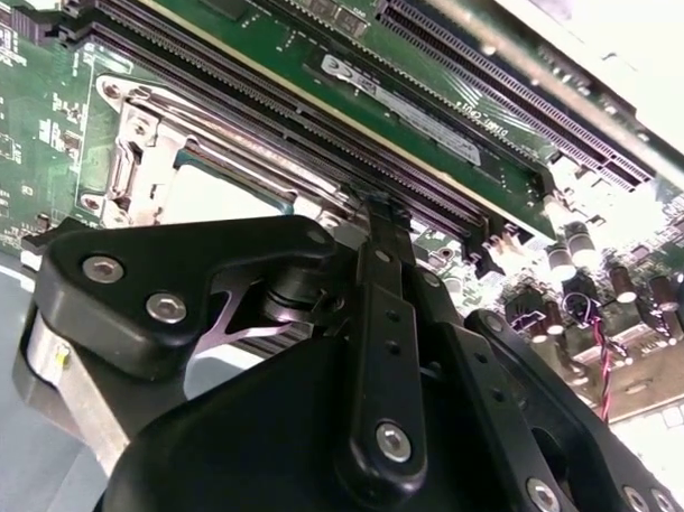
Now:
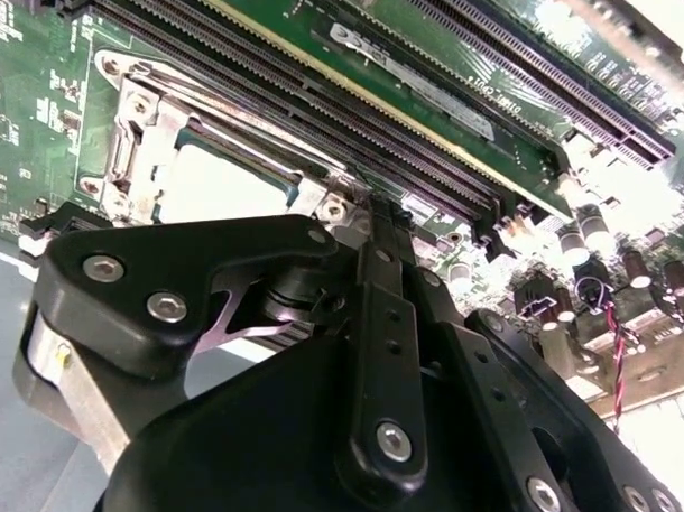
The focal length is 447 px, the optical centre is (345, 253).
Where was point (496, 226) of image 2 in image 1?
[485, 244]
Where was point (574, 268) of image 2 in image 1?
[563, 283]
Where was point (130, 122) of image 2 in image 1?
[130, 143]
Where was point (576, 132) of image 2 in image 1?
[562, 154]
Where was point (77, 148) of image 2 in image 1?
[79, 166]
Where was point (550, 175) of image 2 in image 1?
[535, 197]
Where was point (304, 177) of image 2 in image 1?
[299, 196]
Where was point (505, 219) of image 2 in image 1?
[493, 237]
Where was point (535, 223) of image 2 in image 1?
[521, 242]
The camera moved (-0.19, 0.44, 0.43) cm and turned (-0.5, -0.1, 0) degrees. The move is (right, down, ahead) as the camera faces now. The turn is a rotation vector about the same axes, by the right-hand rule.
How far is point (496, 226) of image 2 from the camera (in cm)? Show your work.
In image 1: (485, 244)
Lens distortion: small
With the camera's turn undone = (485, 244) rotated by (0.5, 0.1, 0) degrees = (486, 240)
Disparity in y = 240 - 226 = 14 px
Pixels from centre = 240 - 253 = -13 px
Depth = (focal length * move down - pixels from centre * move ahead) / disparity = (447 * 0.44 - (-13) * 0.43) / 14 = (196.68 - (-5.59)) / 14 = 202.27 / 14 = 14.4 cm
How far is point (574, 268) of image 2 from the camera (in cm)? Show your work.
In image 1: (563, 283)
Lens distortion: small
With the camera's turn undone = (563, 283) rotated by (0.5, 0.1, 0) degrees = (564, 279)
Disparity in y = 279 - 268 = 11 px
Pixels from centre = 279 - 253 = 26 px
Depth = (focal length * move down - pixels from centre * move ahead) / disparity = (447 * 0.44 - 26 * 0.43) / 11 = (196.68 - 11.18) / 11 = 185.5 / 11 = 16.9 cm
